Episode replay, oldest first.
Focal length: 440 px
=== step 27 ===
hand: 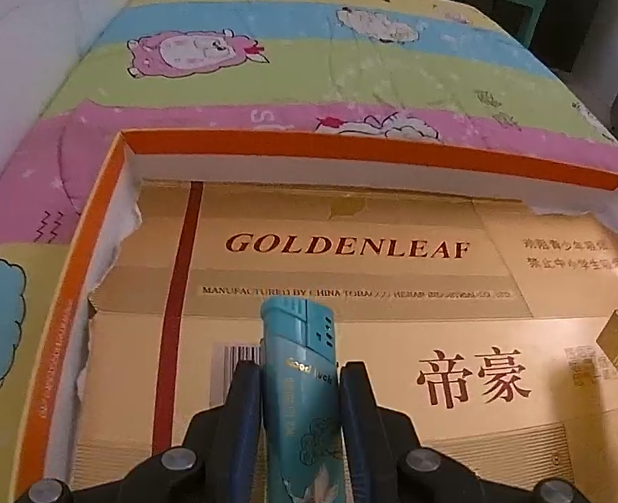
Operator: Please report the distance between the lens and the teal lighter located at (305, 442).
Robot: roughly 10.6 cm
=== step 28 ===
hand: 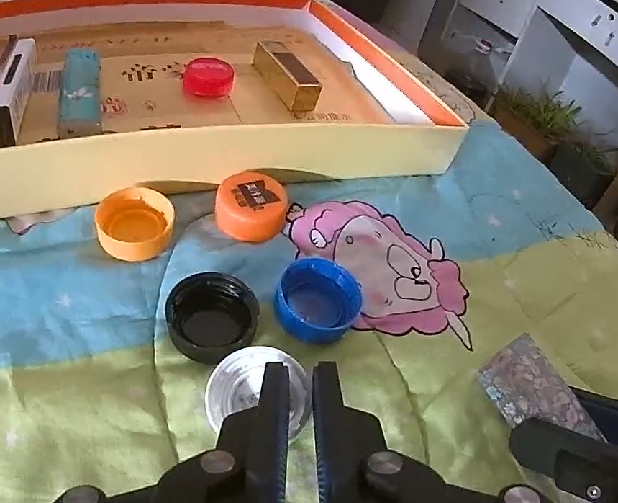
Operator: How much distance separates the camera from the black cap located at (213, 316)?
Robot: roughly 14.2 cm
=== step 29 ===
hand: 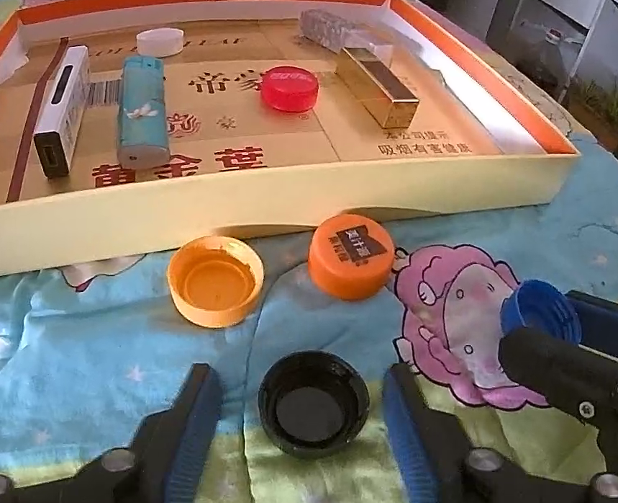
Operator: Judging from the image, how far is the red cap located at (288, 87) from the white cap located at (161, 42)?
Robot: roughly 9.5 cm
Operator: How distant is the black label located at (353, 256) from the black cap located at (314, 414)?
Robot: roughly 5.5 cm
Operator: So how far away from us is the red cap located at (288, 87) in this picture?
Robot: roughly 21.4 cm
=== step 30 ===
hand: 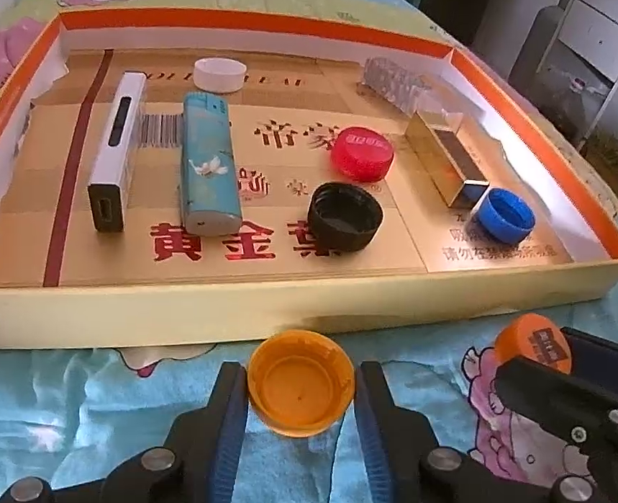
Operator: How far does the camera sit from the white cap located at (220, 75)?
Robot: roughly 23.1 cm
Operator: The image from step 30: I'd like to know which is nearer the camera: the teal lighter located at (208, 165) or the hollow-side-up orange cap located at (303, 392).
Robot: the hollow-side-up orange cap
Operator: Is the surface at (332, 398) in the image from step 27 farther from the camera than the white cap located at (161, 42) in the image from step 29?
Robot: no
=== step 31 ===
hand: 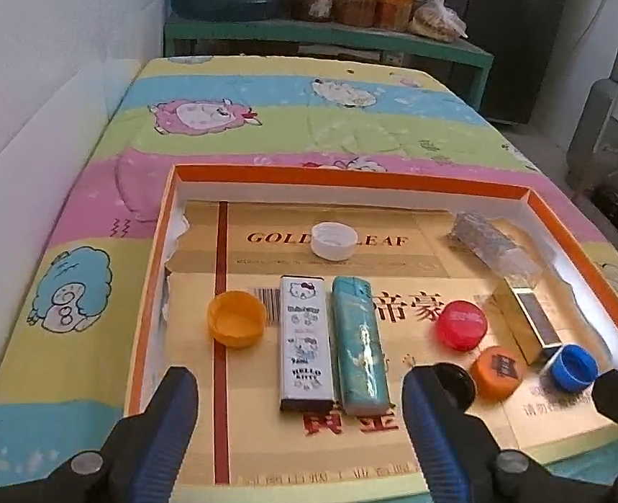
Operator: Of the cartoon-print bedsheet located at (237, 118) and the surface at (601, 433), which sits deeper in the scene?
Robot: the cartoon-print bedsheet located at (237, 118)
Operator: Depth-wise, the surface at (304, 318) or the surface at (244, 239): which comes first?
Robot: the surface at (304, 318)
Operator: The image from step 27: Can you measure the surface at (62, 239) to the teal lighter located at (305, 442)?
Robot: roughly 15.2 cm
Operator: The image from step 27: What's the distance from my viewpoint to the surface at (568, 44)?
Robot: roughly 174.3 cm
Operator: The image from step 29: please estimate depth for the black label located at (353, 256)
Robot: roughly 14.9 cm
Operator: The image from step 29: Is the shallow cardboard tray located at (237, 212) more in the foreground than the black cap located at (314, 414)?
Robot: no
